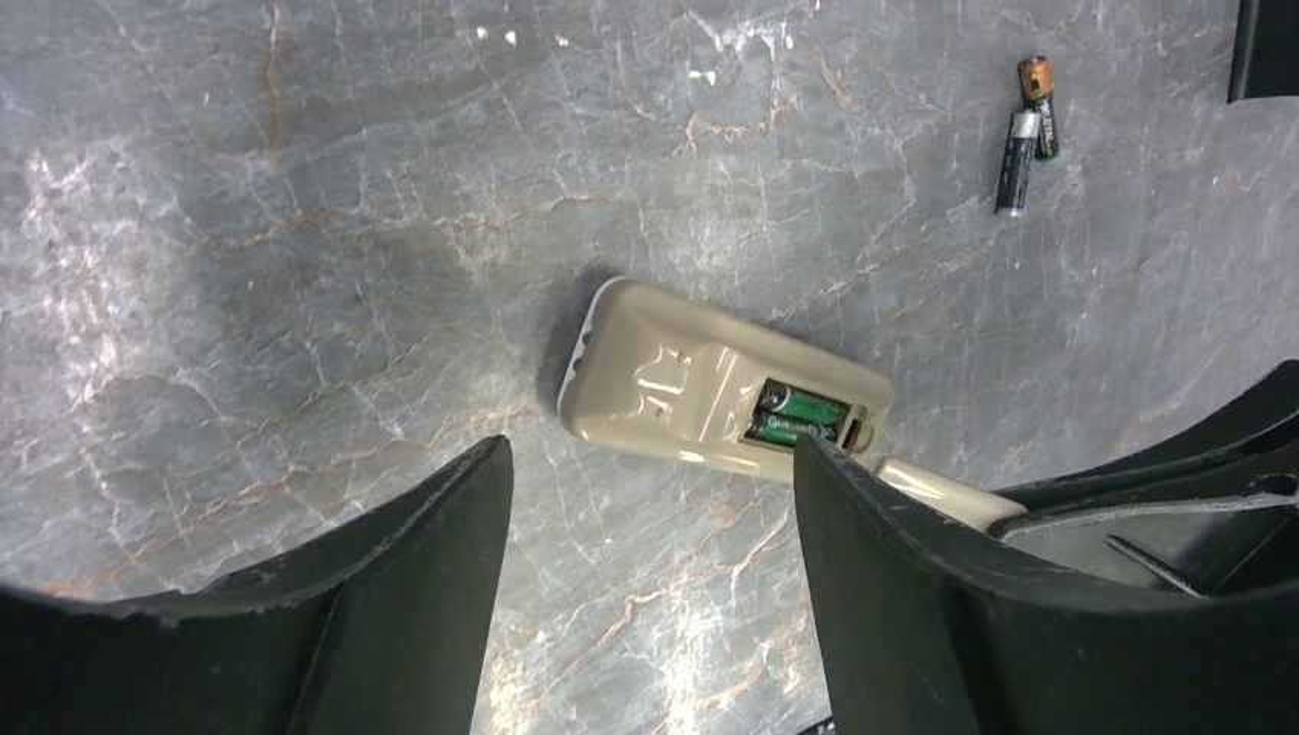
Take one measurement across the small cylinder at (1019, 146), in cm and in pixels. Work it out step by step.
True span ≈ 4.1 cm
Edges: (1008, 214), (1026, 110)
Apparent span = sqrt((1026 - 1008)^2 + (214 - 110)^2) = 106 px
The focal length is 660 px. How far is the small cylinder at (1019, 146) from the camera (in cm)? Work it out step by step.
Depth = focal length * true span / apparent span = 660 * 4.1 / 106 = 25.5 cm
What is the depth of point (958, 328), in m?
0.291
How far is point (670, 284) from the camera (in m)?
0.207
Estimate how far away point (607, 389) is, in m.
0.184
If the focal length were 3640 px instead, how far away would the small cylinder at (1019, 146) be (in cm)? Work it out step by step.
Depth = focal length * true span / apparent span = 3640 * 4.1 / 106 = 140.8 cm
